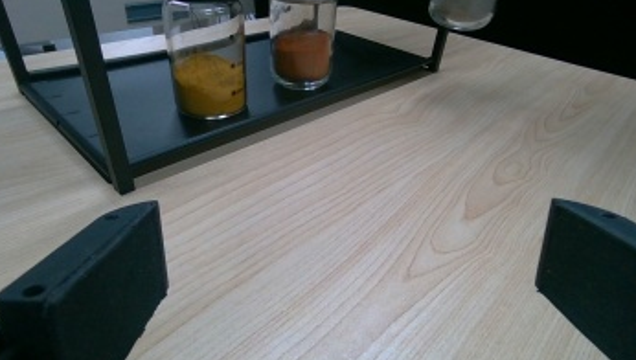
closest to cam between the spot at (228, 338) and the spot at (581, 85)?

spot at (228, 338)

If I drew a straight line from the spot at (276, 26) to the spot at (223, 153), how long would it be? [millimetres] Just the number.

141

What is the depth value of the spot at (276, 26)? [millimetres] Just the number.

368

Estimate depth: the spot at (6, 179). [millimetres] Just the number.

257

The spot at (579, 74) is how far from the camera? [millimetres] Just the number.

534

